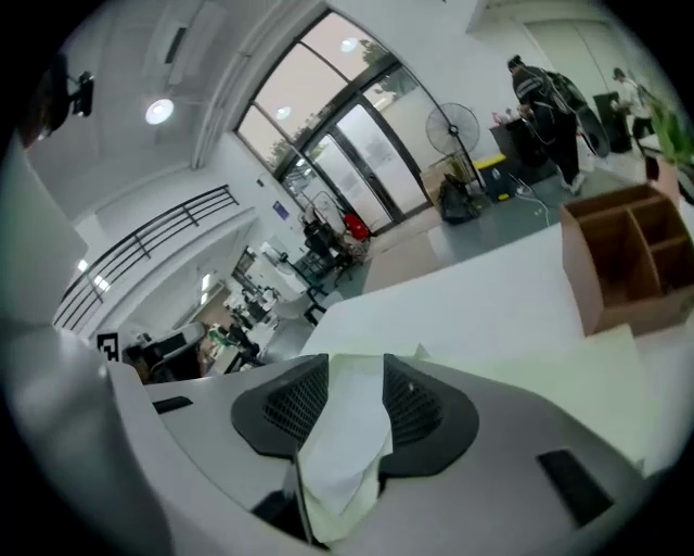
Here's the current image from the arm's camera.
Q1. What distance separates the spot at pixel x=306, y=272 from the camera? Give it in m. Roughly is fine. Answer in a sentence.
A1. From the lens, the spot at pixel x=306, y=272 is about 4.28 m away.

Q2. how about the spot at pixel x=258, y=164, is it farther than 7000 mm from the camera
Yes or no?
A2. no

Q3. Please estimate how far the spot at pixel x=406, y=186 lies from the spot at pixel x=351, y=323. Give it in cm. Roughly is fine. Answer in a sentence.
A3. The actual distance between the spot at pixel x=406, y=186 and the spot at pixel x=351, y=323 is close to 308 cm.

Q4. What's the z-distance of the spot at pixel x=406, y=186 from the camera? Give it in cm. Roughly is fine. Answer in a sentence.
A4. The distance from the camera to the spot at pixel x=406, y=186 is 277 cm.

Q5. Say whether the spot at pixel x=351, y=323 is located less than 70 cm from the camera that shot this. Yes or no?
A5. yes

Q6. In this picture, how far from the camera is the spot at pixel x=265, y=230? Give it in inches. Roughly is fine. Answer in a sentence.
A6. Seen from the camera, the spot at pixel x=265, y=230 lies at a depth of 158 in.

